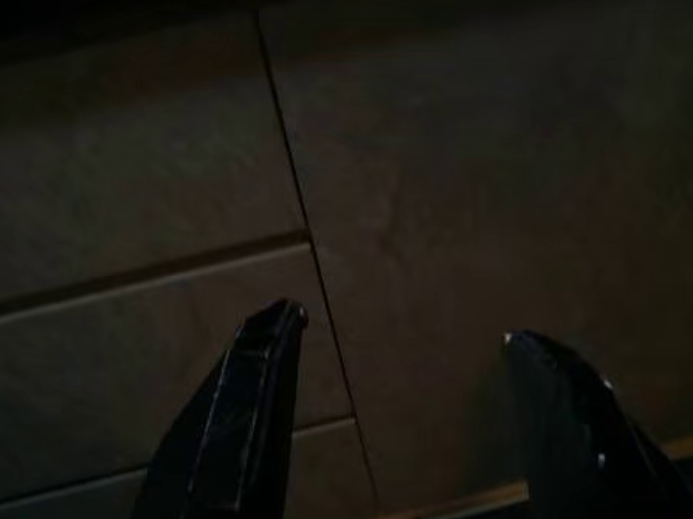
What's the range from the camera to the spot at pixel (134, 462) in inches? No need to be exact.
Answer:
26 inches
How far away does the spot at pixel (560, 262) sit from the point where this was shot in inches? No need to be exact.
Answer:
22 inches
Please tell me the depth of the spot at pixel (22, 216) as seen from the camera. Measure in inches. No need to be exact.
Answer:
17 inches
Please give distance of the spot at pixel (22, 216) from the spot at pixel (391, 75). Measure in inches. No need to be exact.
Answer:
11 inches
